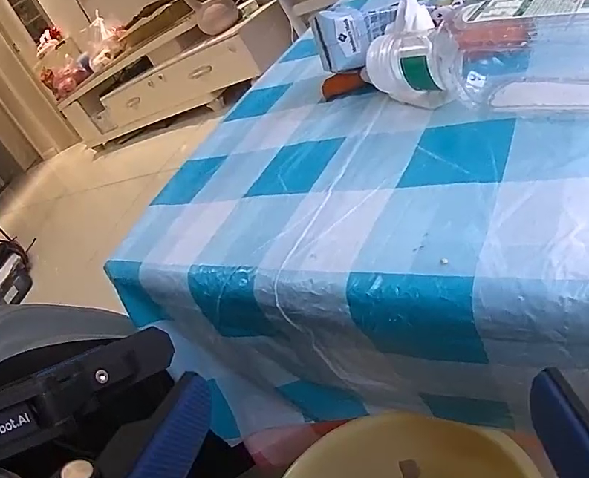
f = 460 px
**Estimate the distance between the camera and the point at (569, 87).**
21.1 centimetres

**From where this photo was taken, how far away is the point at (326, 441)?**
32.5 centimetres

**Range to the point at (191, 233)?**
29.0 centimetres

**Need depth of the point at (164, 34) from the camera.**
172.3 centimetres

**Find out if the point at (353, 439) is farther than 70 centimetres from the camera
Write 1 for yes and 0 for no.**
0

